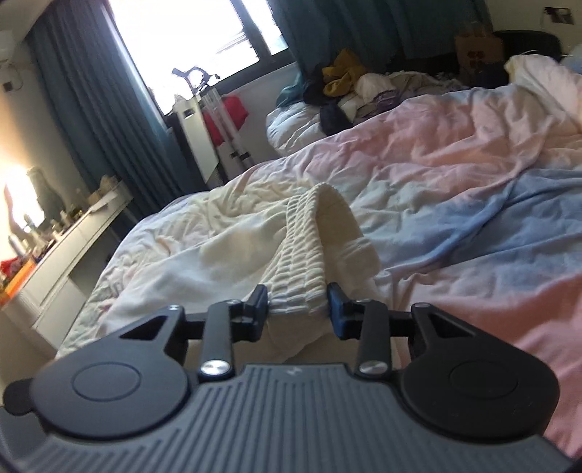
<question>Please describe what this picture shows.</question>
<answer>A black gripper holds a light grey or beige cloth over a bed with pastel bedding, with dark curtains and bright windows in the background.</answer>
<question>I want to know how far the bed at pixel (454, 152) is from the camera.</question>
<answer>15.2 inches</answer>
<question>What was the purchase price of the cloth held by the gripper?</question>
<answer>Cannot be determined from the photo.</answer>
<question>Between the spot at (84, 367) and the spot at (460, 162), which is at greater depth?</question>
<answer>the spot at (460, 162)</answer>
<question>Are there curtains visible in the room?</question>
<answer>Yes, there are curtains visible in the room.</answer>
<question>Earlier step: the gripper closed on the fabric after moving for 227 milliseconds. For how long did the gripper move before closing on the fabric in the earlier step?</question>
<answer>The gripper moved for 227 milliseconds.</answer>
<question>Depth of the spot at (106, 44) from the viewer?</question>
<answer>47.1 inches</answer>
